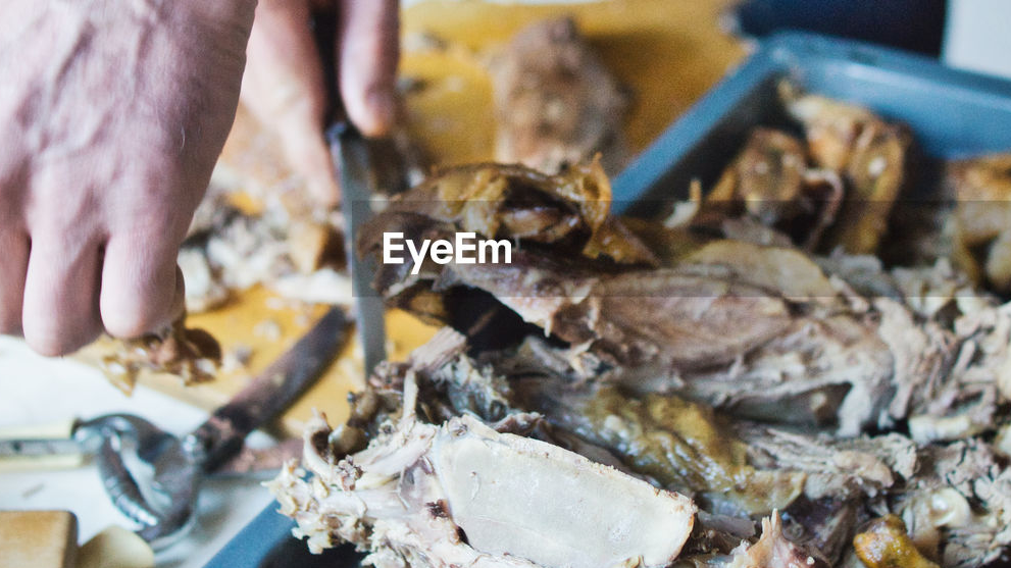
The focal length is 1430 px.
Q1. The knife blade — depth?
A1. 21.3 inches

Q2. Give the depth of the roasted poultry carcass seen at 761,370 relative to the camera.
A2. 19.5 inches

